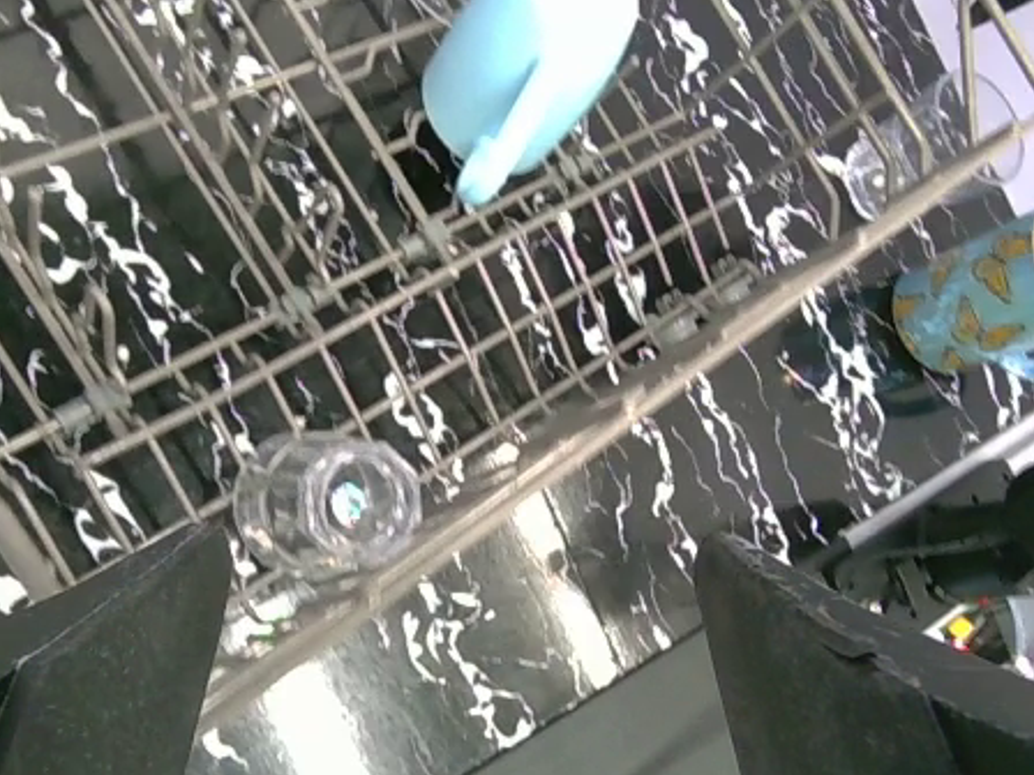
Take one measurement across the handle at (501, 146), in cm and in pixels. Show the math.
True span ≈ 7.7 cm
Edges: (464, 202), (551, 72)
Apparent span = √((551 - 464)² + (202 - 72)²) = 156 px
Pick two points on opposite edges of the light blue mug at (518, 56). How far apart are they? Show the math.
True span ≈ 7.7 cm
Edges: (464, 6), (583, 116)
Apparent span = √((583 - 464)² + (116 - 6)²) = 162 px
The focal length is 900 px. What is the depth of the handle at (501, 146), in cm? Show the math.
Distance from the camera = focal length · true span / apparent span = 900 · 7.7 / 156 = 44.4 cm
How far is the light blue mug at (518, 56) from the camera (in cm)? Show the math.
Distance from the camera = focal length · true span / apparent span = 900 · 7.7 / 162 = 42.8 cm
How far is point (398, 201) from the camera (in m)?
0.506
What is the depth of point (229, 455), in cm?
44.1
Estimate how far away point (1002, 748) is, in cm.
6.6
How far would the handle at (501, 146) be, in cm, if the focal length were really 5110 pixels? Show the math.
Distance from the camera = focal length · true span / apparent span = 5110 · 7.7 / 156 = 252.2 cm
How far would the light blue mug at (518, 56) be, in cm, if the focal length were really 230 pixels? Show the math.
Distance from the camera = focal length · true span / apparent span = 230 · 7.7 / 162 = 10.9 cm
